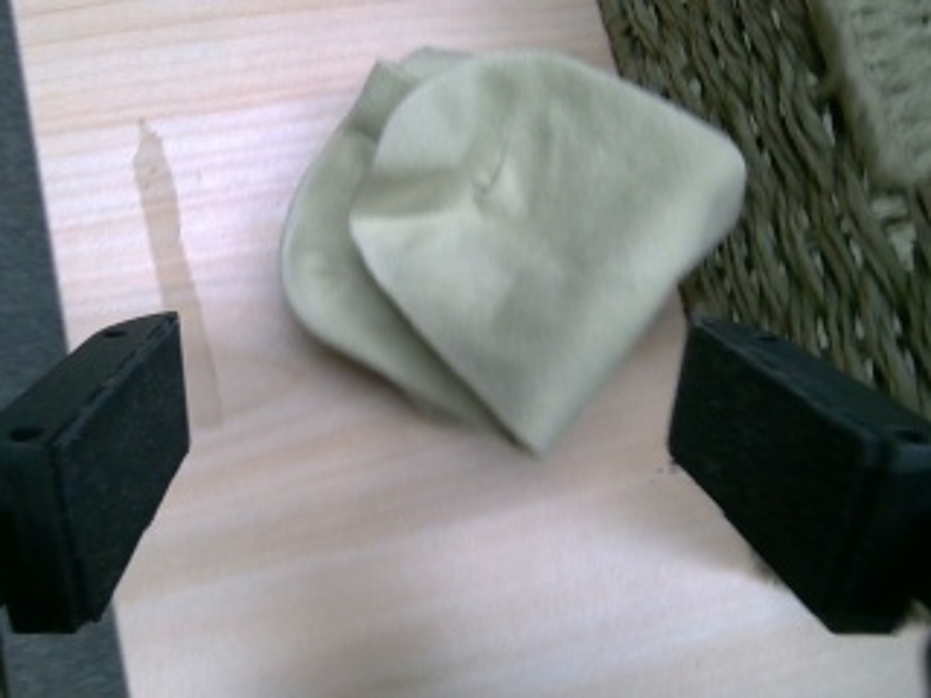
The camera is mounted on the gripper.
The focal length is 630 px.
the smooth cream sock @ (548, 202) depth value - 14.5 centimetres
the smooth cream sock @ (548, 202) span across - 7.4 centimetres
